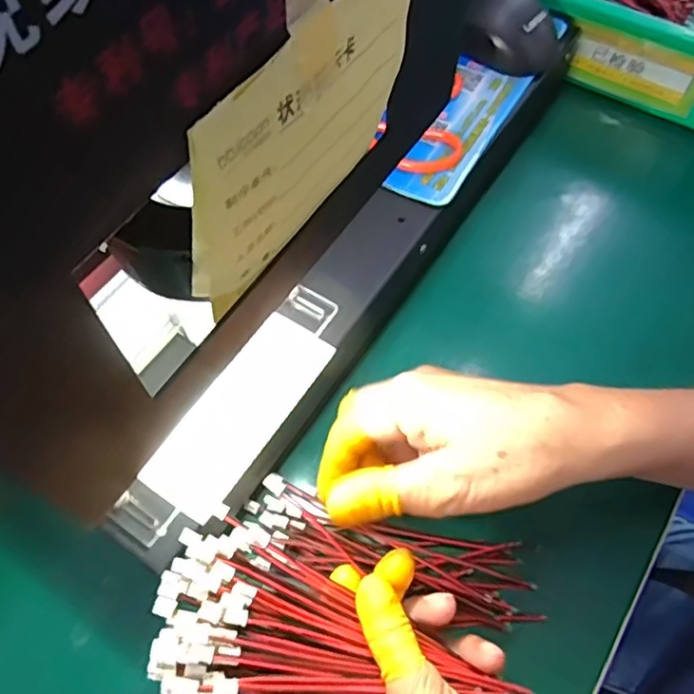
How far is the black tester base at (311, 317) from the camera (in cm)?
36.7
